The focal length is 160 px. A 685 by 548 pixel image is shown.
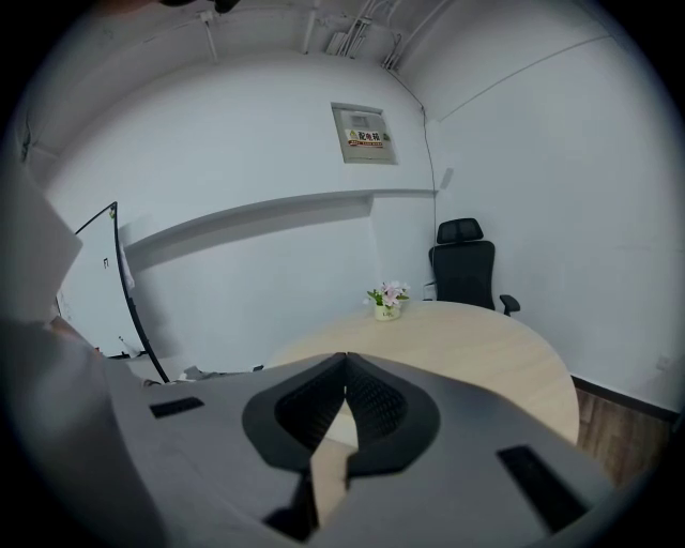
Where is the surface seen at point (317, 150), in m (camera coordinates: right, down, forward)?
(-0.178, -0.796, 0.878)

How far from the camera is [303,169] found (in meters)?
0.863

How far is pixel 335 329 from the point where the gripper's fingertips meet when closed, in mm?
707

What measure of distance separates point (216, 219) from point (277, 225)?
0.401 metres

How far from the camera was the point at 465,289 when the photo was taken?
1.106 m

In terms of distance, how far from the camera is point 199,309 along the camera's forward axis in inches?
33.20

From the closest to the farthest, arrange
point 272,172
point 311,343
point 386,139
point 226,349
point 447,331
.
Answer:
point 447,331 → point 311,343 → point 272,172 → point 226,349 → point 386,139

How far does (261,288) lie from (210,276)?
35.3cm

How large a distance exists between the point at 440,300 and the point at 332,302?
35.40 inches

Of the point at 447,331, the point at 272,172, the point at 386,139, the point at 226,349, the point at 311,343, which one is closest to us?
the point at 447,331

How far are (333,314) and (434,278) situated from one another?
941 mm

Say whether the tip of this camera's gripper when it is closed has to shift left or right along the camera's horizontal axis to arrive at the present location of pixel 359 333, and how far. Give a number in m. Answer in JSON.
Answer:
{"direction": "right", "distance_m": 0.069}

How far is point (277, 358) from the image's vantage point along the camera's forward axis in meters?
0.591

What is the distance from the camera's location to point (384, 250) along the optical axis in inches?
46.13

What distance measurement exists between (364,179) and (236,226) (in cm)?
89.9

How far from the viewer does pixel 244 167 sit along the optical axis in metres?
0.748

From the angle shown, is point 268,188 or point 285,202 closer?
point 268,188

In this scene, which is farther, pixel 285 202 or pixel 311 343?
pixel 285 202

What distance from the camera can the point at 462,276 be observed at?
1114 millimetres

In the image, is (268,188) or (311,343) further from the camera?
(268,188)

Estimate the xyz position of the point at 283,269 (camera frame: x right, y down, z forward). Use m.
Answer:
(-0.409, -0.033, 1.021)

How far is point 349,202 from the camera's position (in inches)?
44.79

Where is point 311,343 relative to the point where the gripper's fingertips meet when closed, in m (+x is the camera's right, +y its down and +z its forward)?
(-0.141, 0.255, 0.572)

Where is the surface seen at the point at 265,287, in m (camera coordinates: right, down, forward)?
(-0.519, 0.087, 0.992)

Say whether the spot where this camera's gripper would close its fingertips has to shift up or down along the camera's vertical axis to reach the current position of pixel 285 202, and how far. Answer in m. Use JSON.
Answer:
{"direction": "up", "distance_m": 0.504}

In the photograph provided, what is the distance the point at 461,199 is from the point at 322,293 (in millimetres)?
1376

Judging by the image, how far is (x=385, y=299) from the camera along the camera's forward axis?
2.208 feet
